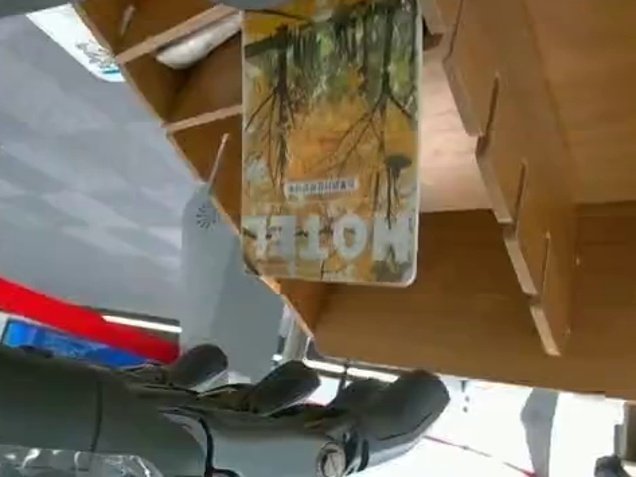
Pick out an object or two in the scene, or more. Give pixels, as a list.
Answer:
- hotel card (328,131)

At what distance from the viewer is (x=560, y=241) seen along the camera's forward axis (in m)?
0.19

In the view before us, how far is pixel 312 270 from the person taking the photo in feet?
0.48

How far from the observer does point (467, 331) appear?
0.696 ft

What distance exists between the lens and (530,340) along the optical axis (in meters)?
0.20

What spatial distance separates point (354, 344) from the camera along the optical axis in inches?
9.17

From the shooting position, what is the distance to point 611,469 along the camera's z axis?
1.75 metres

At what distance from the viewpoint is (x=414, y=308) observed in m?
0.23

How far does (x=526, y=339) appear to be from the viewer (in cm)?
20.0
